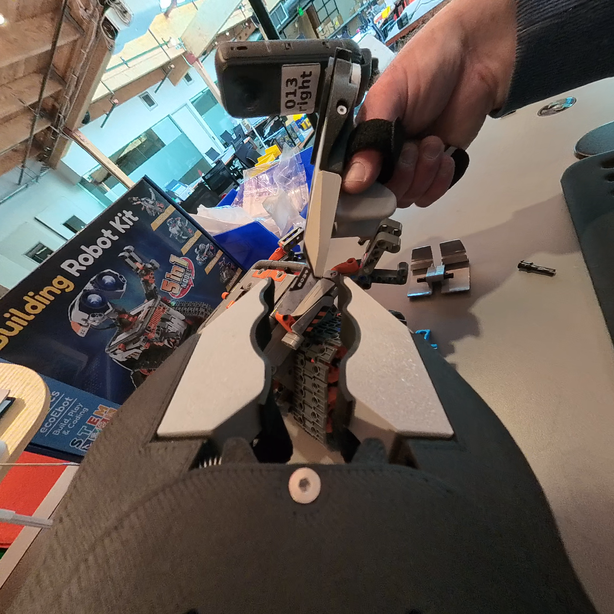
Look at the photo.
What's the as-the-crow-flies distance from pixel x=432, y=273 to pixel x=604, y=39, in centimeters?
Approximately 16.7 cm
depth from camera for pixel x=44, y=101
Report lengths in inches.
Approximately 180.9 in
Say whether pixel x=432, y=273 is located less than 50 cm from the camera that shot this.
Yes
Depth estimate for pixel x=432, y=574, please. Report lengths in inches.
Approximately 1.5 in
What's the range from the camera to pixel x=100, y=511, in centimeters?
Approximately 4.9 cm
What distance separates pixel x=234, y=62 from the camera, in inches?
Approximately 7.1 in
